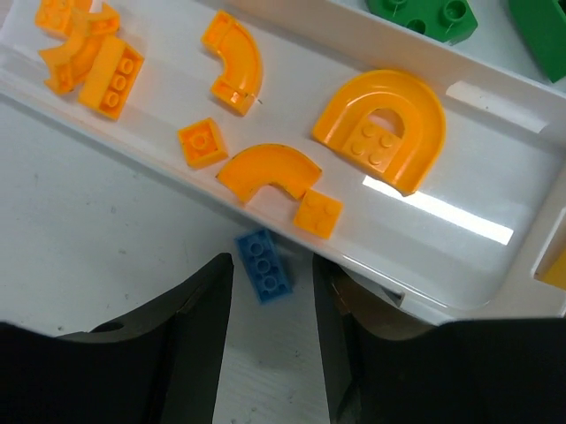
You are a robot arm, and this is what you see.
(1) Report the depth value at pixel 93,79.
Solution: About 14.6 cm.
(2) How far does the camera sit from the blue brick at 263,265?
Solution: It's 15.2 cm away.
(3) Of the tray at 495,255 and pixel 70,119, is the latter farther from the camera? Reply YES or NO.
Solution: YES
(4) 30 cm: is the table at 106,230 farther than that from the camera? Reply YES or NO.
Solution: NO
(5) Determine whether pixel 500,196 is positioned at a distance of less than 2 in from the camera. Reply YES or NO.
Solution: NO
